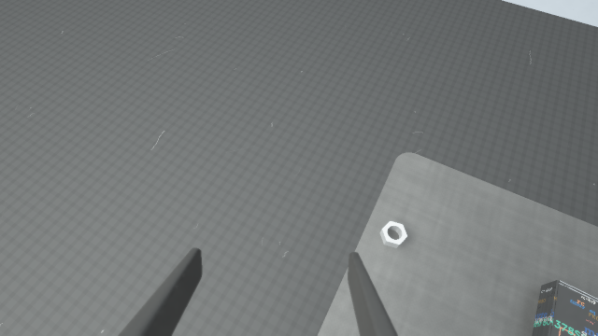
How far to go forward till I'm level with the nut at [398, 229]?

0.103 m

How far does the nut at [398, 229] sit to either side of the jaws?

0.082 m to the right

